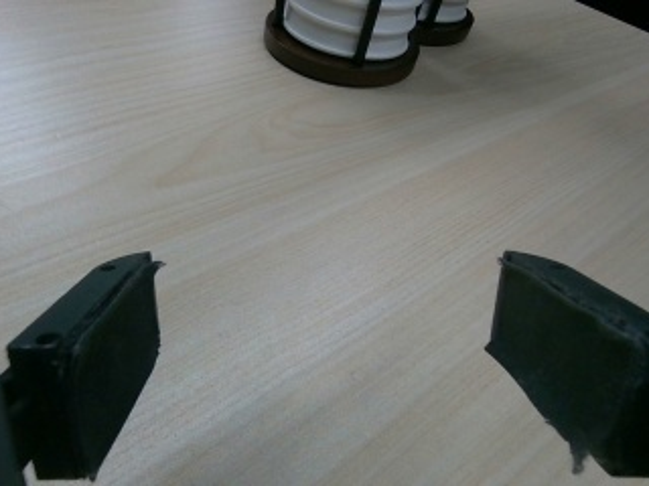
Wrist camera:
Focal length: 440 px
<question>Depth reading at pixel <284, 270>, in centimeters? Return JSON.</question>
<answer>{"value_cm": 17.1}</answer>
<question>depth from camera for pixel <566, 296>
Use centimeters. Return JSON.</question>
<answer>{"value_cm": 8.0}</answer>
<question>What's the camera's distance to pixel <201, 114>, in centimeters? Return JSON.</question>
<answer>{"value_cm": 22.8}</answer>
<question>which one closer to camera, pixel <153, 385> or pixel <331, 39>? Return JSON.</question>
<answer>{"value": "pixel <153, 385>"}</answer>
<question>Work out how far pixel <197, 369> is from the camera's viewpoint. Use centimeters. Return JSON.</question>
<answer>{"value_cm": 13.7}</answer>
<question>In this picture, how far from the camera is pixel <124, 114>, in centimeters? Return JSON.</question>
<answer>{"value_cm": 21.6}</answer>
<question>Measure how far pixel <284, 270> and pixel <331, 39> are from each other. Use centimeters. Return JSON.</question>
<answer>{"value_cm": 16.4}</answer>
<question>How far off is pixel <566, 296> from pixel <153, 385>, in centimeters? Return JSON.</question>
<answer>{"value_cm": 11.3}</answer>
